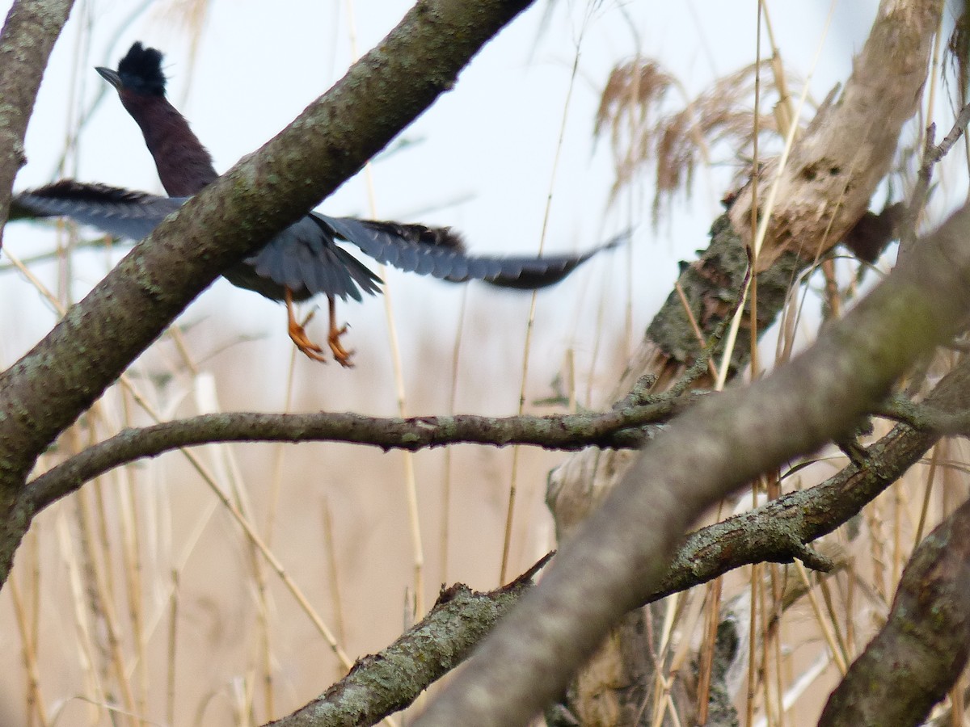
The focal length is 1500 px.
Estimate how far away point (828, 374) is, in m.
0.926
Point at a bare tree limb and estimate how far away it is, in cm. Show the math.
Position in the image: (351, 431)
Edge pixels: (26, 489), (690, 397)
Span in pixels = √((690 − 26)² + (489 − 397)²) = 670 px
Real span ≈ 66.0 cm
Depth = focal length × real span ÷ span in pixels = 1500 × 66.0 ÷ 670 = 147.8 cm
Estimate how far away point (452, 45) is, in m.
1.364
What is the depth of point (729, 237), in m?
2.141
